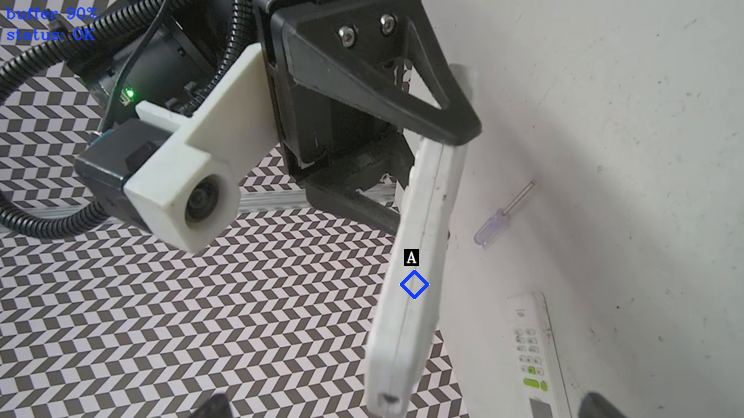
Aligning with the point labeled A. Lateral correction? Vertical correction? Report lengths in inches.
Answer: right: 0.3 inches, then up: 0.5 inches
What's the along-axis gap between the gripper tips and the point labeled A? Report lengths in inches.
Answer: roughly 1.1 inches
